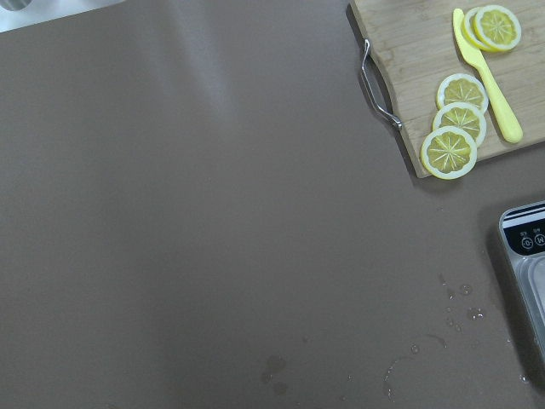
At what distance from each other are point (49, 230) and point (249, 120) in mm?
254

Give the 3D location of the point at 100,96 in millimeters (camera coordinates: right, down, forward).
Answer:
(-204, -130, 467)

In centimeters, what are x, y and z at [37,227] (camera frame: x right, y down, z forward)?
(-26.2, 2.2, 43.9)

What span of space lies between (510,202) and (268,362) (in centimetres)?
31.8

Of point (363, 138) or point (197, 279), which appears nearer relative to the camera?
point (197, 279)

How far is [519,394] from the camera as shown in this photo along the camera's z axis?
0.405 metres

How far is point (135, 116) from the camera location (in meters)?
0.462

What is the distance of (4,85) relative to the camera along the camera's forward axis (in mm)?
471

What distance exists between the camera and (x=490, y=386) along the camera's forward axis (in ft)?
1.333

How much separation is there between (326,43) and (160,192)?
26.5 centimetres

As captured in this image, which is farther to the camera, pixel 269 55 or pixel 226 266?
pixel 269 55

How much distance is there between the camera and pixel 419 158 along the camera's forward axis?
0.433 metres

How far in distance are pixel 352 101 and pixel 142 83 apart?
250 mm

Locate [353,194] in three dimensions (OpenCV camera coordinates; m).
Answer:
(0.091, -0.014, 0.444)

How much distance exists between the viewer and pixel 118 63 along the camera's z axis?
0.475m

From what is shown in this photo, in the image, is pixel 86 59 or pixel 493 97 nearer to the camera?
pixel 493 97

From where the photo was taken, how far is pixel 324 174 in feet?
1.472

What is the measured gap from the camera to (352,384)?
40.7cm

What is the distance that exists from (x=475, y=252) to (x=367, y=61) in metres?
0.251

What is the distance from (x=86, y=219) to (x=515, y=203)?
47.9 cm

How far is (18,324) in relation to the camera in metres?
0.420
